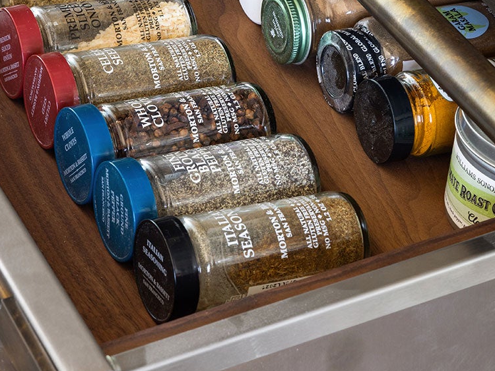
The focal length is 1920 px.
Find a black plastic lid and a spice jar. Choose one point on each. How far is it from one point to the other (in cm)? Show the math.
Black plastic lid: at (166, 268), depth: about 81.8 cm
Spice jar: at (243, 250), depth: about 83.5 cm
Offset across the image: about 3.3 cm
Depth offset = 83.5 - 81.8 = 1.7 cm
Distance = sqrt(offset across the image^2 + depth offset^2) = sqrt(3.3^2 + 1.7^2) = 3.7 cm
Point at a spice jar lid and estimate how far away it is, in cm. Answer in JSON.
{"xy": [122, 203], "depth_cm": 85.4}
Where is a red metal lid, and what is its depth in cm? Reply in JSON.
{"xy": [47, 92], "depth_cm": 91.1}
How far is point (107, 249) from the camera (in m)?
0.879
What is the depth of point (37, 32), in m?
0.946
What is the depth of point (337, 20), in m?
0.959
